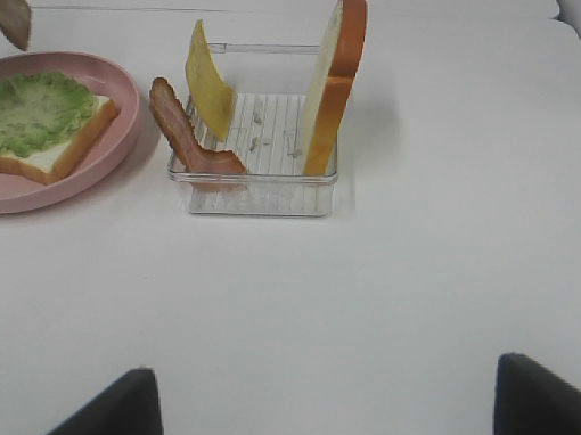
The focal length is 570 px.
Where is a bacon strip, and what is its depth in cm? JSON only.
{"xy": [198, 159], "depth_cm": 45.5}
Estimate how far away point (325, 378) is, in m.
0.379
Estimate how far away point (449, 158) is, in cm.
52.1
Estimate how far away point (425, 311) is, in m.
0.413
